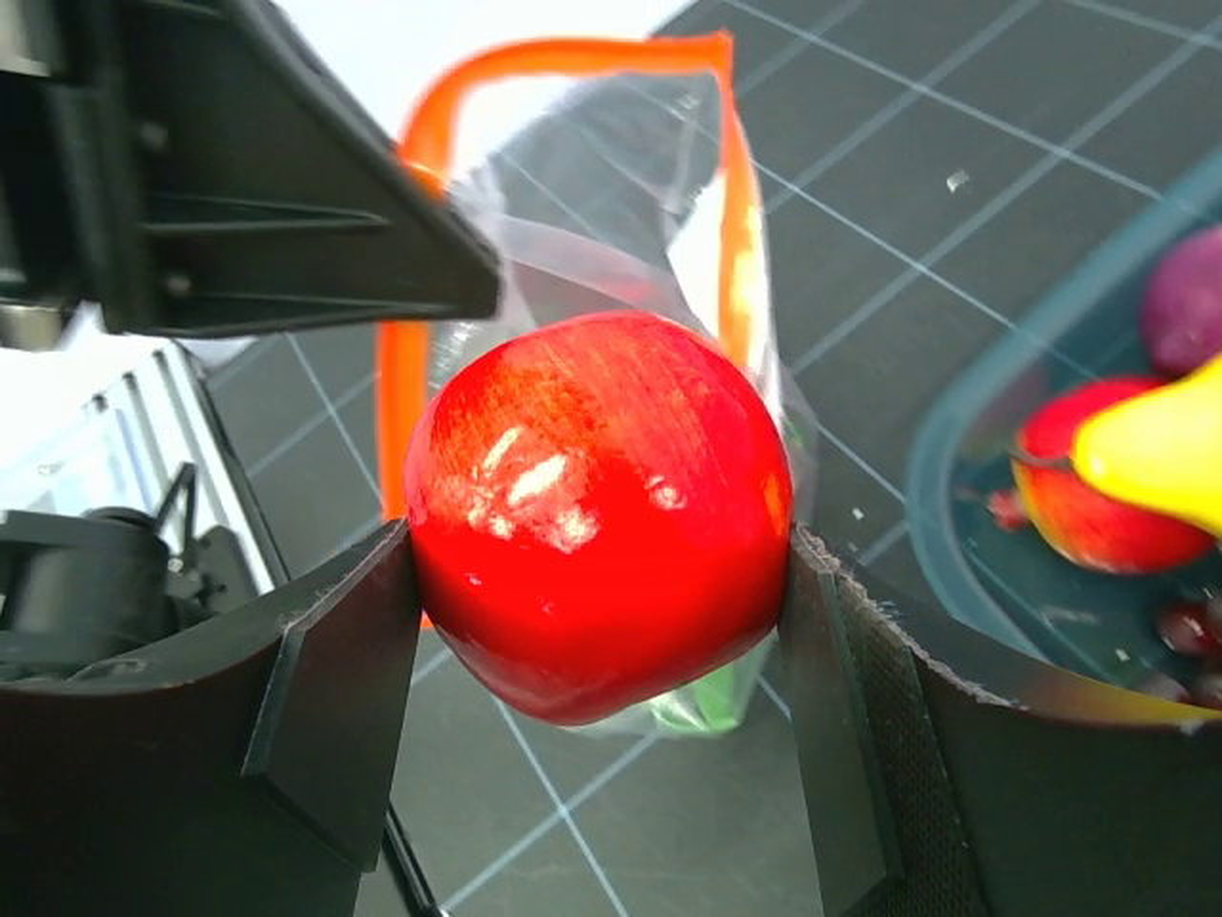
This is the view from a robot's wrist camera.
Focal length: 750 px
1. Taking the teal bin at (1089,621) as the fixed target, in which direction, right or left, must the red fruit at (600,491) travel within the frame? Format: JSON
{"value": "right"}
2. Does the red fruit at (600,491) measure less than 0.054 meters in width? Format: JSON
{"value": false}
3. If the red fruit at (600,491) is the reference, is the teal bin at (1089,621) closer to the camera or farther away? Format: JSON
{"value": "farther"}
